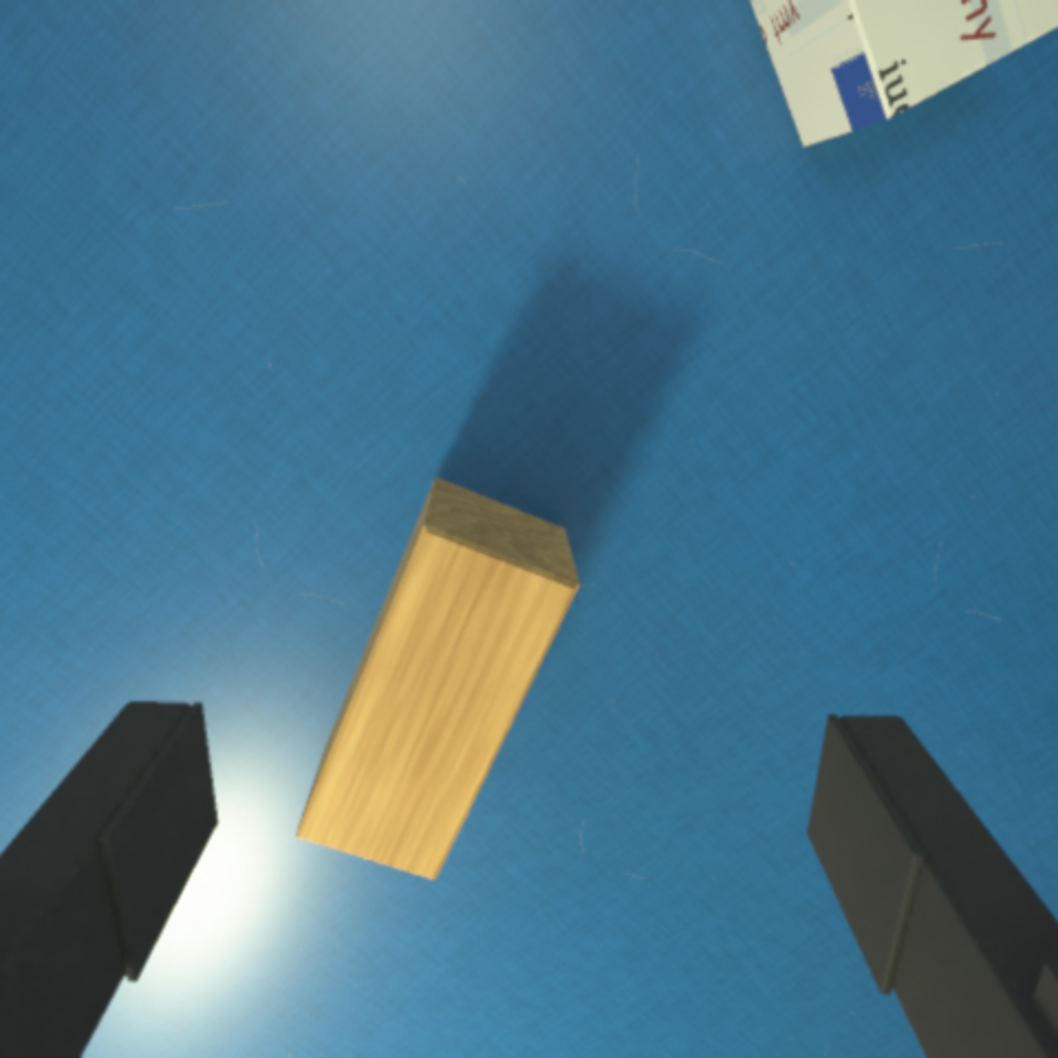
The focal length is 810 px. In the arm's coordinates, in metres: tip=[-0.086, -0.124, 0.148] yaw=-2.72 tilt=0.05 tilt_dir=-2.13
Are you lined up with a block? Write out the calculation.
Block: at (439, 679)
Where the gripper would land: (499, 458)
Error right in the image ≈ -0.016 m
Error up in the image ≈ -0.051 m
Image right, in the arm's axes = (cos(yaw), sin(yaw)) = (cos(-2.72), sin(-2.72)) = (-0.912, -0.409)
Image up, in the arm's axes = (-sin(yaw), cos(yaw)) = (0.409, -0.912)
Move = error right × image right + error up × image up = -0.016 × (-0.912, -0.409) + (-0.051) × (0.409, -0.912) = (-0.006, 0.053) m
New position = tip + move = (-0.086, -0.124) + (-0.006, 0.053) = (-0.092, -0.071) m
Length of the move = √((-0.006)² + 0.053²) = 0.053 m
Lined up (within 0.02 m)? 0.053 ≥ 0.02, so no
